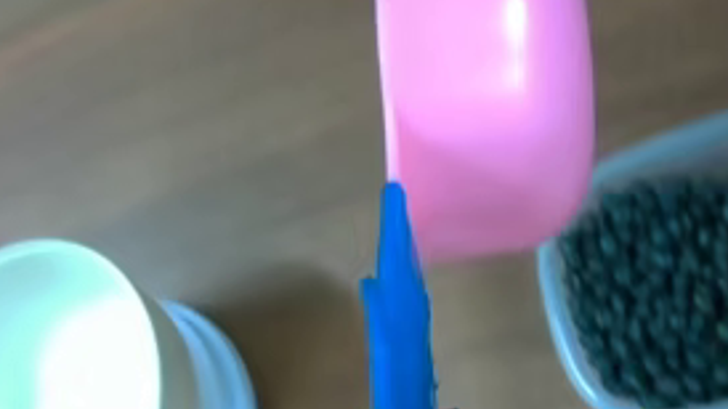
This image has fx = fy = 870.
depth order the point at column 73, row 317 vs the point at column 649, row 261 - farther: the point at column 73, row 317
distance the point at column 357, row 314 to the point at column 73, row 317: 14.9 centimetres
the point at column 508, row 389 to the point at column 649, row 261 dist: 10.7 centimetres
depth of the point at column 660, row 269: 34.7 centimetres
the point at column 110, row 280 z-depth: 42.0 centimetres
